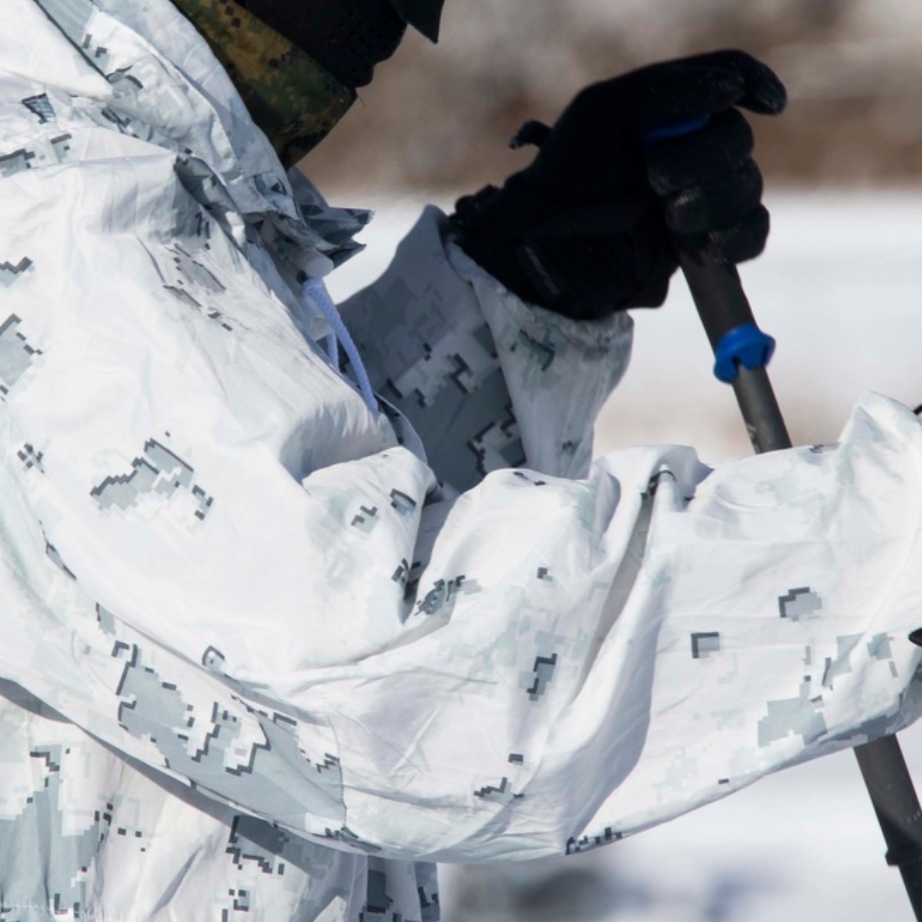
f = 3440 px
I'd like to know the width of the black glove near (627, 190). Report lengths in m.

roughly 0.10 meters

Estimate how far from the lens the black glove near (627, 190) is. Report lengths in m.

roughly 1.82 meters

